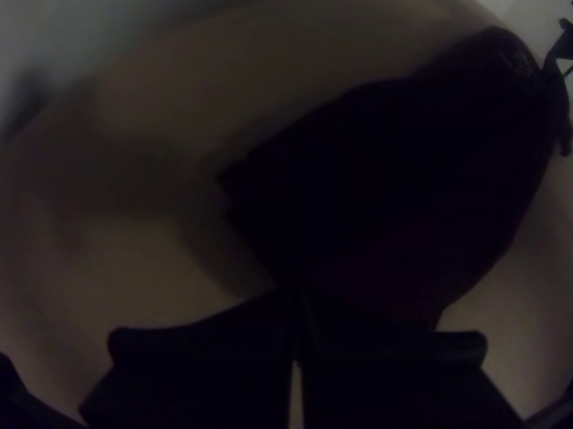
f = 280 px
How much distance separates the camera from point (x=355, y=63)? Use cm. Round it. 26 cm
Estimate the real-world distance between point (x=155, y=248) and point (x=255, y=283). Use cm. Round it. 8 cm
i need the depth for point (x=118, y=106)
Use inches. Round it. 9 in
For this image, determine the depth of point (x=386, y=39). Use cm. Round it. 29 cm
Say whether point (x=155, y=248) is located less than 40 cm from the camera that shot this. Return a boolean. true
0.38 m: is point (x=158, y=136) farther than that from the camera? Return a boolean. false
